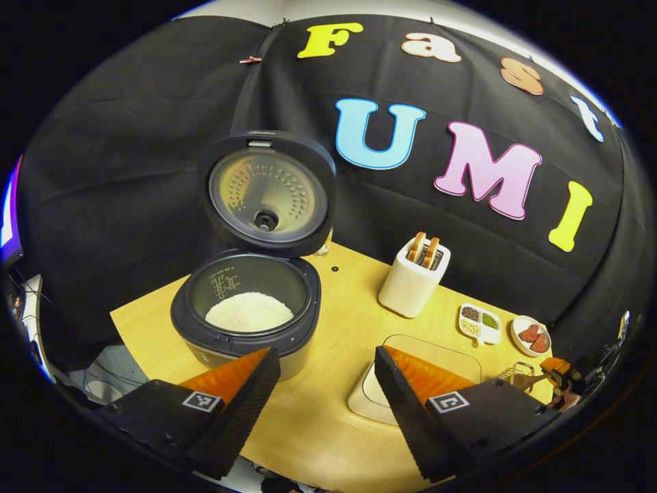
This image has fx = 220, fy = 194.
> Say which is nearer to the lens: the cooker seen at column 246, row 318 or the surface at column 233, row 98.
the cooker seen at column 246, row 318
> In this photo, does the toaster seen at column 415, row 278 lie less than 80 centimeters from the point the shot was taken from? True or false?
true
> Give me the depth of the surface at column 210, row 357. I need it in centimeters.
23.5 centimeters
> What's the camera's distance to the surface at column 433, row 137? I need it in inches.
23.2 inches
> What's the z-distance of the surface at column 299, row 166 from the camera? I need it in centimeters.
27.6 centimeters
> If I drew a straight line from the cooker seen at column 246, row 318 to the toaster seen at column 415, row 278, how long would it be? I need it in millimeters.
373 millimeters
